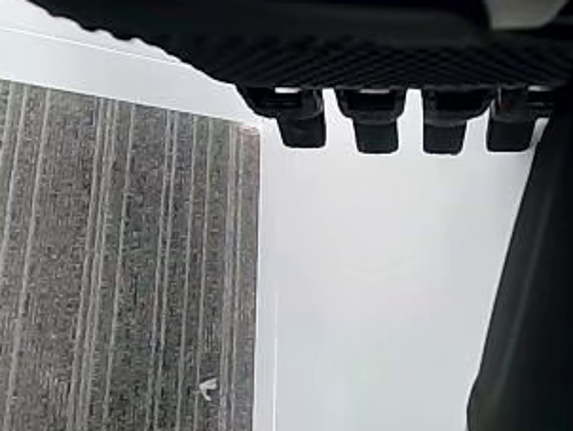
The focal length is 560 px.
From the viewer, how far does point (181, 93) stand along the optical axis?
0.676 m

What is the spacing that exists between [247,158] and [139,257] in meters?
0.171

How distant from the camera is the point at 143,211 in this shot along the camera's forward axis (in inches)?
25.99

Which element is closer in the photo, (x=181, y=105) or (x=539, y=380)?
(x=539, y=380)

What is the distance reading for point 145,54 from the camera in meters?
0.612

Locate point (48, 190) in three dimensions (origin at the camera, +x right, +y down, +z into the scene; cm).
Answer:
(-23.7, -2.4, 64.2)

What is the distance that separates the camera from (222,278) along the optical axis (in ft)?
2.161

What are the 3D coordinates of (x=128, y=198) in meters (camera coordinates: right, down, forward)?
(-0.167, -0.017, 0.660)

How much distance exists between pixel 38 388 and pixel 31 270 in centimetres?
11.4

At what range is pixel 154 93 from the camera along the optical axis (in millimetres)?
679

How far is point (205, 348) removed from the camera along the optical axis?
24.77 inches

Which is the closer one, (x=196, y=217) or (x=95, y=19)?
(x=95, y=19)

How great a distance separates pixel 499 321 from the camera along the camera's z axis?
0.189 feet

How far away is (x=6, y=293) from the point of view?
60.1cm

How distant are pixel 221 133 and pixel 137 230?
0.153 m

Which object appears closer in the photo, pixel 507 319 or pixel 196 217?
pixel 507 319

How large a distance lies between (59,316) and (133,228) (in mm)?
112

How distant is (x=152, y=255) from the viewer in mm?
647

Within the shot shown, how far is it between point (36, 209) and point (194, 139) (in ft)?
0.585

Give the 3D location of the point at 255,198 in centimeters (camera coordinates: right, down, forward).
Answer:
(-3.6, -2.0, 69.9)

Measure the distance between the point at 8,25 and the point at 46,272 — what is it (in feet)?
0.757
